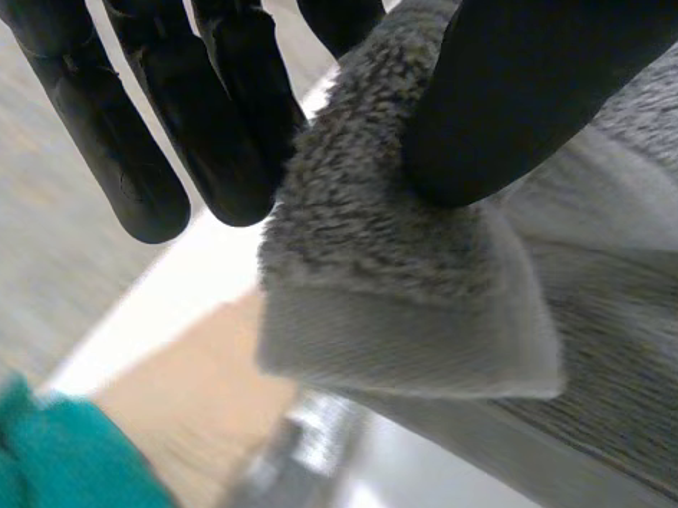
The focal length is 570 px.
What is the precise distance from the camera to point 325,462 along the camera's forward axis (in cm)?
28.1

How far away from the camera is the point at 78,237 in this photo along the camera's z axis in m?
0.596

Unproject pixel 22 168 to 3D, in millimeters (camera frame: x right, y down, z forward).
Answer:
(-322, -87, 550)

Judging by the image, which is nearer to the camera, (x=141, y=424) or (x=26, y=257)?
(x=141, y=424)

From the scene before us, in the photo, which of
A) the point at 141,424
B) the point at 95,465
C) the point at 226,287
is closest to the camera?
the point at 95,465

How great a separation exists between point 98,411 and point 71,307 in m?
0.318

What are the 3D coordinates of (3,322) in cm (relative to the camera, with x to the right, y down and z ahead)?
(-36.3, 7.4, 58.9)

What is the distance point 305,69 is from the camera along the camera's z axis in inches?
25.69

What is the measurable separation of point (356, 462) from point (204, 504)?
0.078 meters

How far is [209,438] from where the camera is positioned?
0.307 m

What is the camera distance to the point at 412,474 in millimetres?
262

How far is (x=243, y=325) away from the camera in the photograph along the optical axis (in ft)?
1.171

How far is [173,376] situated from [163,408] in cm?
2.2

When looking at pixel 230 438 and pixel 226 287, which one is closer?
pixel 230 438

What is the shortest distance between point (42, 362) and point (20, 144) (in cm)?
24.7

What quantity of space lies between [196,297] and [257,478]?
0.856ft

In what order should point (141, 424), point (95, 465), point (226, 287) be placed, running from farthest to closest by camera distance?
1. point (226, 287)
2. point (141, 424)
3. point (95, 465)

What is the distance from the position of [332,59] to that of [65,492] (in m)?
0.548

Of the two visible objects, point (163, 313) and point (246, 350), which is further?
point (163, 313)

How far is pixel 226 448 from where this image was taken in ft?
0.984

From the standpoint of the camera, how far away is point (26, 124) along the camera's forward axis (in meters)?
0.538

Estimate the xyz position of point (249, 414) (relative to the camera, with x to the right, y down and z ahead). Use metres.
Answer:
(-0.050, 0.089, 0.314)

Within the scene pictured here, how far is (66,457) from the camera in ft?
0.914
